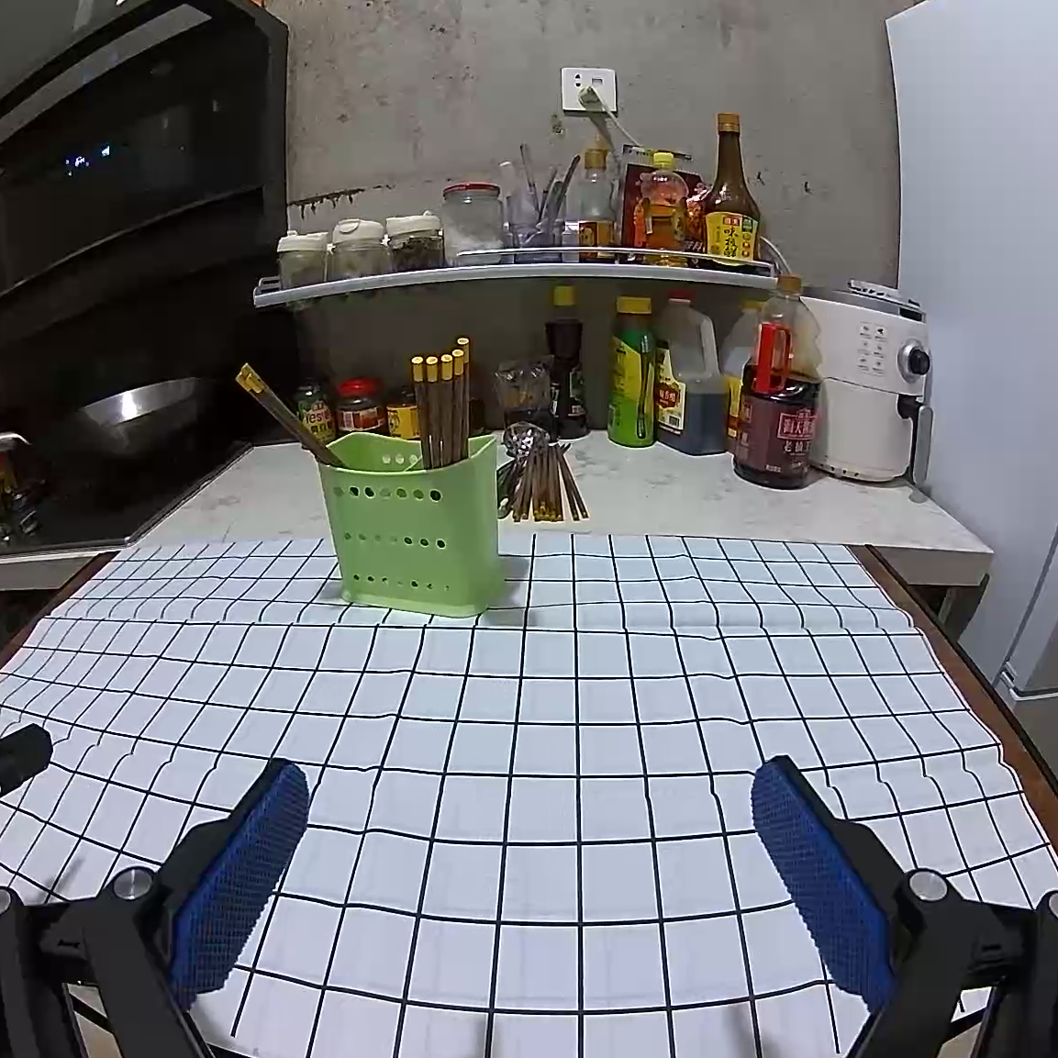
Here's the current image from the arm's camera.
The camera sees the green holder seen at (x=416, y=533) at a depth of 0.440 meters.
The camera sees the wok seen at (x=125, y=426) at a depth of 0.688 meters.
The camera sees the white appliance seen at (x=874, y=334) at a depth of 0.619 meters.
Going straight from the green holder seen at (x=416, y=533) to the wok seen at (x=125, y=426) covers 0.639 meters.
